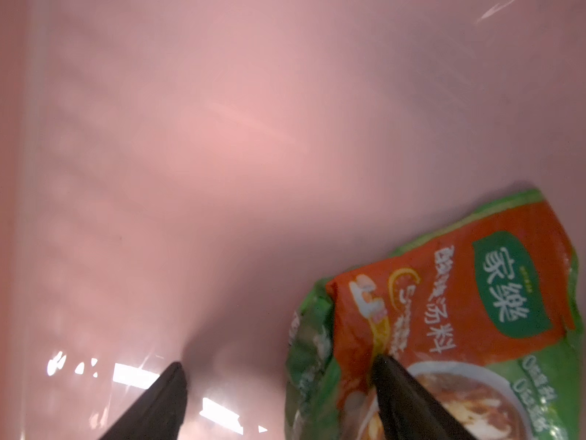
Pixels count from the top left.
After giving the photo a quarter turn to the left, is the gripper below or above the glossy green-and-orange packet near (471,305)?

Below.

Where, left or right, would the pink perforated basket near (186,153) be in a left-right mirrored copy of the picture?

Right.

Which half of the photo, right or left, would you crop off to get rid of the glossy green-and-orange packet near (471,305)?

Right.

